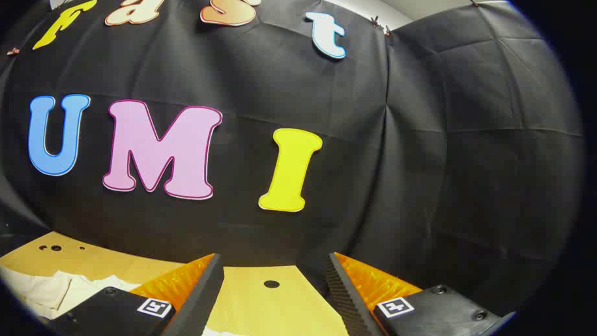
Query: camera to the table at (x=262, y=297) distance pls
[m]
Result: Roughly 0.505 m from the viewpoint.
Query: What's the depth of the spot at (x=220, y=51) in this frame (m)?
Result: 0.548 m or so.
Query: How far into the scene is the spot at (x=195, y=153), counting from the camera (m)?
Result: Approximately 0.557 m.
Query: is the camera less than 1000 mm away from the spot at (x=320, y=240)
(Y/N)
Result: Y
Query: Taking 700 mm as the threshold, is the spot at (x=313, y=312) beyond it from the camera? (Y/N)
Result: N
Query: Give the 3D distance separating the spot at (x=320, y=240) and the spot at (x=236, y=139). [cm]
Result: I'd say 54.9 cm.
